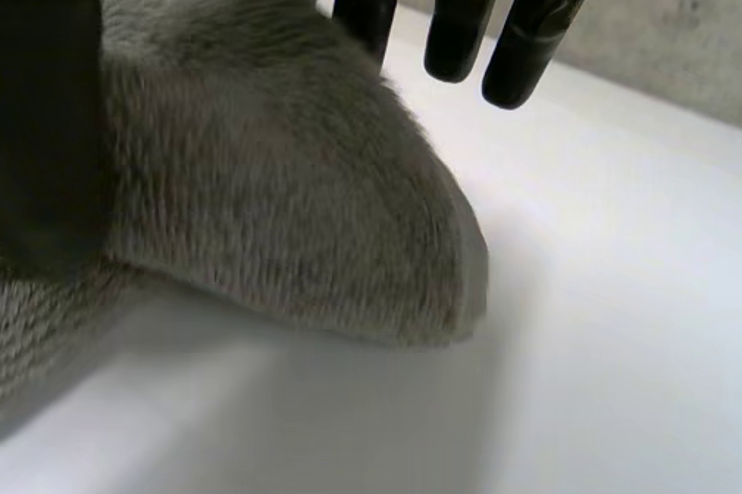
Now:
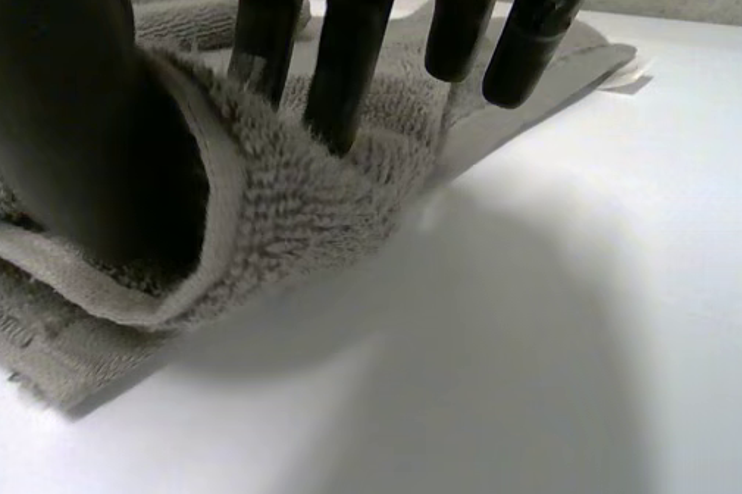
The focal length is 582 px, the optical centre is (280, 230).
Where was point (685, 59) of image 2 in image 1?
[655, 156]
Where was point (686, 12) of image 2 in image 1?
[672, 94]
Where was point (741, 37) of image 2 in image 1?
[719, 139]
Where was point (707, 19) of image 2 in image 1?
[691, 107]
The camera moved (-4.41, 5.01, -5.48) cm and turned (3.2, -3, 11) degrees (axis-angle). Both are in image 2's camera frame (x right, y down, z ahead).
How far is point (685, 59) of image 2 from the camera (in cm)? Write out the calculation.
Same point in image 1: (655, 156)
Lens distortion: small
Without the rotation = (655, 156) rotated by (-3.2, 3, -11) degrees = (677, 112)
Parallax in y = 112 - 59 = 53 px
Pixels from centre = 112 - 230 = -118 px
Depth = (focal length × move down - pixels from centre × move ahead) / parallax = (582 × 5.01 - (-118) × (-5.48)) / 53 = (2915.82 - 646.64) / 53 = 2269.18 / 53 = 42.8 cm
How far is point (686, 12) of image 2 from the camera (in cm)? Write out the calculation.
Same point in image 1: (672, 94)
Lens distortion: small
Without the rotation = (672, 94) rotated by (-3.2, 3, -11) degrees = (680, 47)
Parallax in y = 47 - 12 = 35 px
Pixels from centre = 47 - 230 = -183 px
Depth = (focal length × move down - pixels from centre × move ahead) / parallax = (582 × 5.01 - (-183) × (-5.48)) / 35 = (2915.82 - 1002.84) / 35 = 1912.98 / 35 = 54.7 cm
